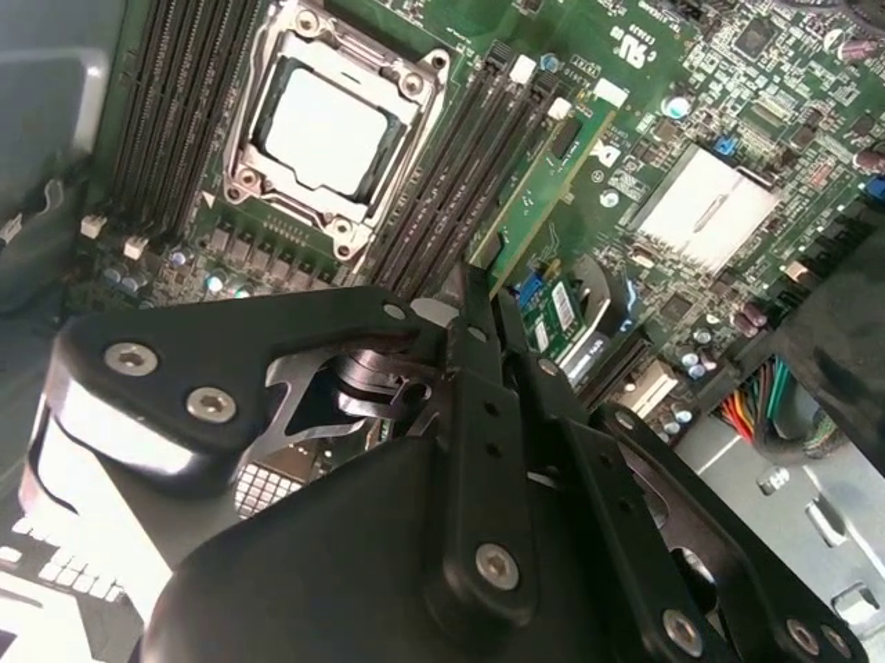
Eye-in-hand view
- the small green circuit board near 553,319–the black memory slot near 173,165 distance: 0.181 m.
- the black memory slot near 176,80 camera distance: 0.226 m.
